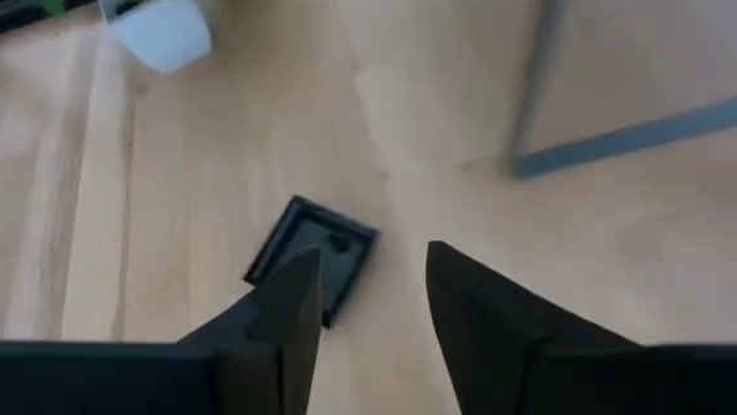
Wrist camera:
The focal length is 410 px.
How far to go forward till I'm level with the small square black plate at [311, 225]?
13.6 centimeters.
How much do the fingers need to go left or right to get in line with the small square black plate at [311, 225]?
Left: 2.3 centimeters.
